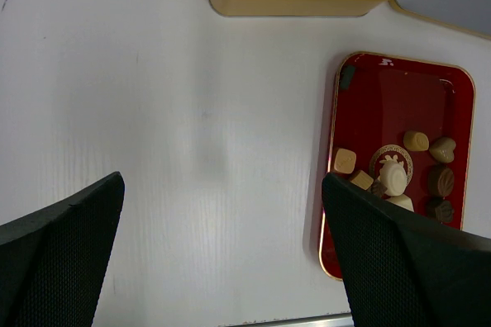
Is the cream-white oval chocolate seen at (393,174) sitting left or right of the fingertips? right
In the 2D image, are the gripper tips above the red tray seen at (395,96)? No.
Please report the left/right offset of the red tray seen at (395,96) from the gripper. 189mm to the right.
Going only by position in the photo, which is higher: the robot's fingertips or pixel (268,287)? The robot's fingertips.
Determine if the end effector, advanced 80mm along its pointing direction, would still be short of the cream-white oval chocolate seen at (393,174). Yes.
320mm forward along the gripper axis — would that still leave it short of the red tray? No.
